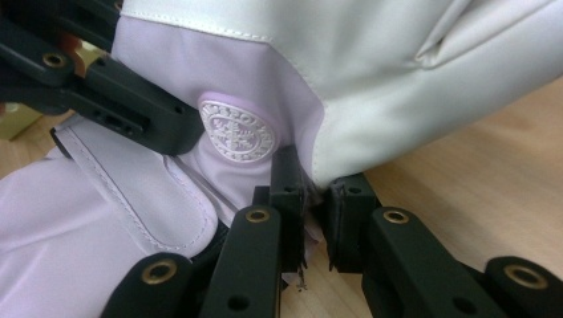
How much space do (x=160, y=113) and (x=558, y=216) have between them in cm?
16.8

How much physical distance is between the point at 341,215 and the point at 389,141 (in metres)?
0.024

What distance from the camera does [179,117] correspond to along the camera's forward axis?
82mm

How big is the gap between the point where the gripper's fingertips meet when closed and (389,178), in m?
0.062

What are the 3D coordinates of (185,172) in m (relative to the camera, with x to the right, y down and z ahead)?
(-0.030, 0.005, 0.092)

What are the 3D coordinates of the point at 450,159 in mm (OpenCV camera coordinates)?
(88, 1, 148)

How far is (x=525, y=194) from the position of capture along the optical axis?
13.4cm

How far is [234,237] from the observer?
0.198ft

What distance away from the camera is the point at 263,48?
68 millimetres

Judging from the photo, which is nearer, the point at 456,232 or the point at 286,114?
the point at 286,114

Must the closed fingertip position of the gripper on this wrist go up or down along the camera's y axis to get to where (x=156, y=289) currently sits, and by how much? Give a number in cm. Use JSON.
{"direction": "down", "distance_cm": 1.6}

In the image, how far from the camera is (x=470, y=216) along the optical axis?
0.135 meters

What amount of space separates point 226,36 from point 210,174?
0.041 meters

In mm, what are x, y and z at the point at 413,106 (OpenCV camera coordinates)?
(33, -13, 73)

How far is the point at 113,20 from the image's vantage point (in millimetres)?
110

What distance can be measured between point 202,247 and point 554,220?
150 mm

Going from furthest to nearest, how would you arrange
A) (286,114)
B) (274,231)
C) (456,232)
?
(456,232)
(286,114)
(274,231)

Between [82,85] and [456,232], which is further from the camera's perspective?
[456,232]

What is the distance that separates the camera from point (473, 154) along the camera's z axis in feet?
0.481

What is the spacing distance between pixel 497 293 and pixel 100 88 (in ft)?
0.377

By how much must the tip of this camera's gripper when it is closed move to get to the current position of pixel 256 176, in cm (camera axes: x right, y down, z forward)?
(-1.6, -0.1, -2.2)

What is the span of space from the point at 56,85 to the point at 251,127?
0.058 metres

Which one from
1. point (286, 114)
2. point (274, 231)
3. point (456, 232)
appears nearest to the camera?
point (274, 231)

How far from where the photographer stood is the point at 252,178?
0.297 feet

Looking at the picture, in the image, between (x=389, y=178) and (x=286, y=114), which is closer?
(x=286, y=114)

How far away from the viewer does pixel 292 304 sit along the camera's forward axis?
5.43 inches

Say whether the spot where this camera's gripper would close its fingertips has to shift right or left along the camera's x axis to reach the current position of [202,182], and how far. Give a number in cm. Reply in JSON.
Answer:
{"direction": "left", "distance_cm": 3.3}
